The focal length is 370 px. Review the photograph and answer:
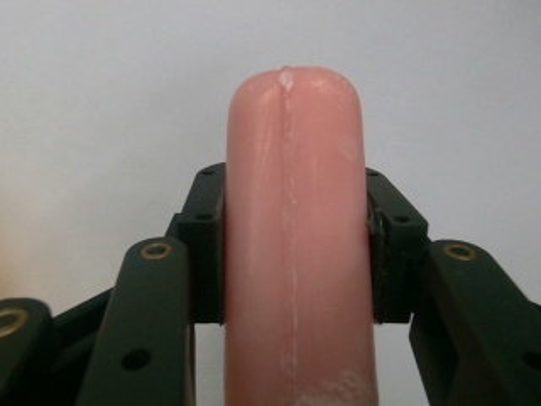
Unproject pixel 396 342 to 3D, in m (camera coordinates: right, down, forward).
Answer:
(0.062, 0.068, 0.180)

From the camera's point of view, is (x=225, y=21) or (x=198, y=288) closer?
(x=198, y=288)

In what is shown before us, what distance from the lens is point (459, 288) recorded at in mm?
66

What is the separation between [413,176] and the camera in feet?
0.698

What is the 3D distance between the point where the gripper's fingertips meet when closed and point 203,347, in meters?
0.105

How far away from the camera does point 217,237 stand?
0.080 meters

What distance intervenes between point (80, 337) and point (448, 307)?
2.67 inches

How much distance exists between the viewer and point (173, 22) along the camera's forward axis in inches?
9.52

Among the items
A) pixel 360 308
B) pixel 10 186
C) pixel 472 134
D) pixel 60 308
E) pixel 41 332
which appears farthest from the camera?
pixel 472 134

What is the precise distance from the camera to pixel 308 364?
7.3 cm

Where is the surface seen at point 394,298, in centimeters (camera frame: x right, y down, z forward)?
(2.8, 2.1, 8.3)

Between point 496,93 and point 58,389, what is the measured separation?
272 millimetres

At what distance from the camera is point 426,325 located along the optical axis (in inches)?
3.00

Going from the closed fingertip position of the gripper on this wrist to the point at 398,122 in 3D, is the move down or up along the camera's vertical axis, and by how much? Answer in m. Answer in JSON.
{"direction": "up", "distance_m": 0.044}

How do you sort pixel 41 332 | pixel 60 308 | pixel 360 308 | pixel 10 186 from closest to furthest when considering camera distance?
pixel 41 332, pixel 360 308, pixel 60 308, pixel 10 186

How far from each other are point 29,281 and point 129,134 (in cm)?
9.4

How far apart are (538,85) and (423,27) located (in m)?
0.083

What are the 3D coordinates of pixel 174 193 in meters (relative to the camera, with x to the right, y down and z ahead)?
(-0.053, -0.005, 0.201)

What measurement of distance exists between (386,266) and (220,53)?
19.9cm

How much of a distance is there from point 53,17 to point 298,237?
0.254 meters

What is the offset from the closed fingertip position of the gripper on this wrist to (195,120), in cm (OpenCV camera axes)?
(-4.8, -4.4, 11.0)

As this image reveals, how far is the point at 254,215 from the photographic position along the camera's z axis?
0.081 metres

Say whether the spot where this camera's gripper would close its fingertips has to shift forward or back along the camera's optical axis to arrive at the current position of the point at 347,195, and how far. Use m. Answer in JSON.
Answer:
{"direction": "back", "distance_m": 0.025}

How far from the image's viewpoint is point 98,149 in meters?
0.208

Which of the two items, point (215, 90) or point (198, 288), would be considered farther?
point (215, 90)

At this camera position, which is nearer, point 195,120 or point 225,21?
point 195,120

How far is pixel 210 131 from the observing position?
0.216 m
